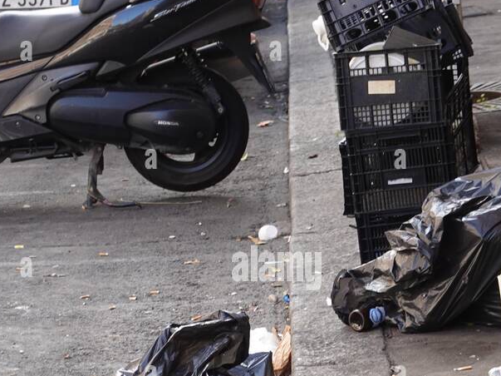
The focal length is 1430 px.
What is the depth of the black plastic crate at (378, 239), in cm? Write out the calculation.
Edge pixels: (356, 215), (415, 215)
Real size ~ 25.4 cm
Size in pixels = 415 - 356 = 59 px
Depth = focal length * real size / size in pixels = 1430 * 25.4 / 59 = 615.6 cm
